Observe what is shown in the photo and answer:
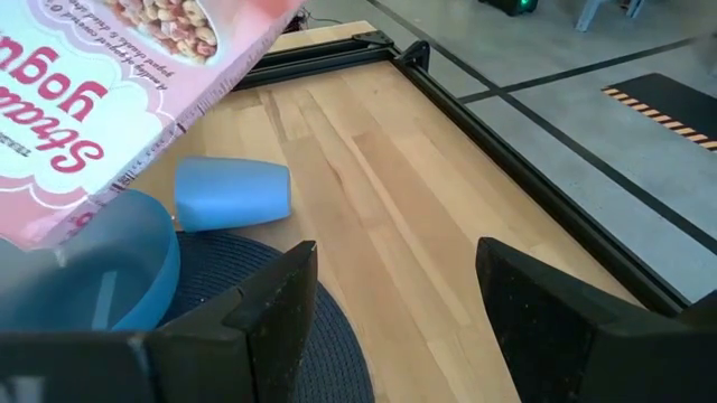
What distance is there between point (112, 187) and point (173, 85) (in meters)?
0.078

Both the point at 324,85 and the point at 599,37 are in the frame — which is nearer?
the point at 324,85

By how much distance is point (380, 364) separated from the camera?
29.0cm

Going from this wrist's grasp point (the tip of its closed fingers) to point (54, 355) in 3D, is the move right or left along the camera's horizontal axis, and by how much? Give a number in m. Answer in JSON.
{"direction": "left", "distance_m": 0.040}

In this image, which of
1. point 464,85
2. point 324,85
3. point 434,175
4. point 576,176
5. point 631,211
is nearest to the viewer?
point 434,175

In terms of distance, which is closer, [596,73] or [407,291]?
[407,291]

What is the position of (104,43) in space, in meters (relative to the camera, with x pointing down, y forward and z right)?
(-0.102, 0.234, -0.163)

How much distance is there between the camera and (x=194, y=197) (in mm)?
339

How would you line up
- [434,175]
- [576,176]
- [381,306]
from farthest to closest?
[576,176] → [434,175] → [381,306]

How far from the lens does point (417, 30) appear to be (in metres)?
2.985

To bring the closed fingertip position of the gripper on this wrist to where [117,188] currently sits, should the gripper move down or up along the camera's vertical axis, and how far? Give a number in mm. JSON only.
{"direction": "up", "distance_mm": 27}

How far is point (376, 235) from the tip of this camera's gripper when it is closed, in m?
0.273

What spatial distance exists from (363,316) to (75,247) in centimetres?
27.8

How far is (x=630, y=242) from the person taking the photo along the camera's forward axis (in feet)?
4.676

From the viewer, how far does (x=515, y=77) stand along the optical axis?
238.0 cm

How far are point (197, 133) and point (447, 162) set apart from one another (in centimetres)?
34.8

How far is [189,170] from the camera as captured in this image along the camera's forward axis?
342mm

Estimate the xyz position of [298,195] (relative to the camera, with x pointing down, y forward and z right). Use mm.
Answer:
(-7, 425, -68)

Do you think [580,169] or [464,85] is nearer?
[580,169]

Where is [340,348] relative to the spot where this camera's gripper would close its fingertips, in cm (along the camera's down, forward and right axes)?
(10.2, 18.8, -2.4)

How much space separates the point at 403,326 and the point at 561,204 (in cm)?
21.8

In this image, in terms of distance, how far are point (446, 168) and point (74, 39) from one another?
0.371 meters

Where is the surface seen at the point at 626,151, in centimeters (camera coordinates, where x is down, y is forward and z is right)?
(-25.1, 182.2, 136.3)

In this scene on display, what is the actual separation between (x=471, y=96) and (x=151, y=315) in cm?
224.6

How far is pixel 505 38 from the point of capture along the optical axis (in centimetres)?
283.8

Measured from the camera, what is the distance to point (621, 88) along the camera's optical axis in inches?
88.95

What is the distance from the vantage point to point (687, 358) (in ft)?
0.146
